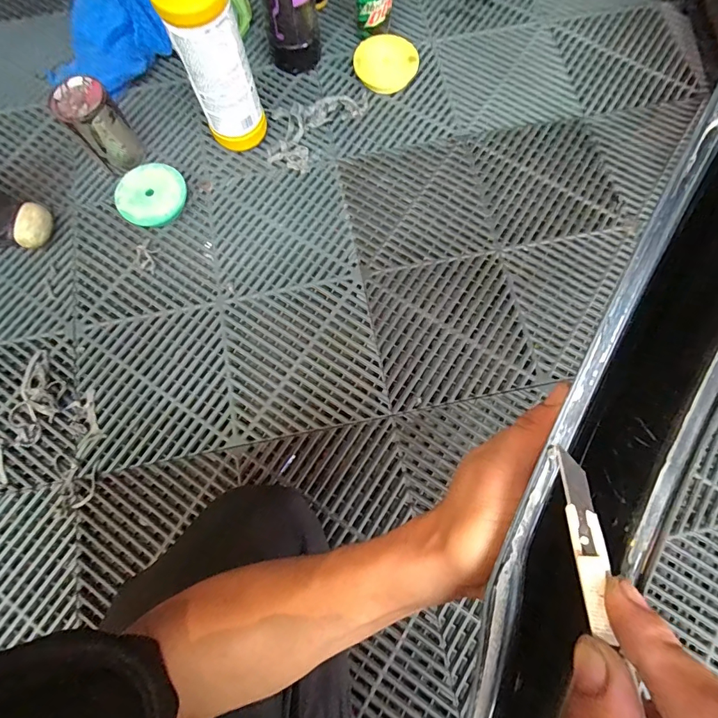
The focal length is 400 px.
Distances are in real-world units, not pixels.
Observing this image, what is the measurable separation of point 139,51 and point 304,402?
620mm

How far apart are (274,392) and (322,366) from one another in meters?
0.071

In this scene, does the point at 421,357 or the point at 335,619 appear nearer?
the point at 335,619

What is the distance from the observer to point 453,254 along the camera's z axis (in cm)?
56.7

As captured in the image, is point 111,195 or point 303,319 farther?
point 111,195

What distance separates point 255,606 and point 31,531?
396 mm

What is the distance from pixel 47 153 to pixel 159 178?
22.1cm

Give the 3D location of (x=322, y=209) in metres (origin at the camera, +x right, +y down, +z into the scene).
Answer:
(-0.054, -0.219, 0.587)

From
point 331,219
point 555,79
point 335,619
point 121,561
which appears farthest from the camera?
point 555,79

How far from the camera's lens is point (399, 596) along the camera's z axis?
221mm

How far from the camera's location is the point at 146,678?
239 millimetres

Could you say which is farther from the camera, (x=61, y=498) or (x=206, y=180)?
(x=206, y=180)

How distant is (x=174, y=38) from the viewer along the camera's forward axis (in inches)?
17.60

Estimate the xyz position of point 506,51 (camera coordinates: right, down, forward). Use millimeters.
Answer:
(242, -504, 658)

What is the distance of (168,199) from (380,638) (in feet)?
2.074

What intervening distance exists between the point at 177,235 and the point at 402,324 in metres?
0.351

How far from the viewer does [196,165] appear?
0.609 meters

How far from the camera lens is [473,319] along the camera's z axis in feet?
1.791

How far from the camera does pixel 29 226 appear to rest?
1.782 feet

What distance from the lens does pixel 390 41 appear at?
0.608 m

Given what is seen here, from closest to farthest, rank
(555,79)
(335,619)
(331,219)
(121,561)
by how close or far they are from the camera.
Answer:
(335,619) → (121,561) → (331,219) → (555,79)

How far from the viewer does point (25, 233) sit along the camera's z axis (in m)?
0.539

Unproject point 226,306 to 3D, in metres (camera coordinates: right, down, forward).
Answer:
(-0.181, -0.072, 0.550)
